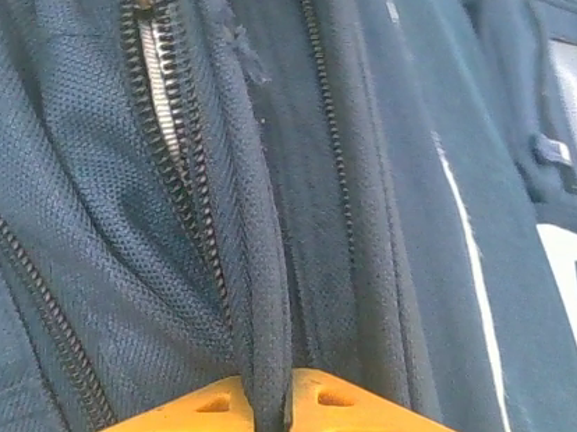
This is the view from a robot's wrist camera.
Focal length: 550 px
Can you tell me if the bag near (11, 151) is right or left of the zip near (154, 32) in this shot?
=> left
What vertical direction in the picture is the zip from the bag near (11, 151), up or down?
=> up
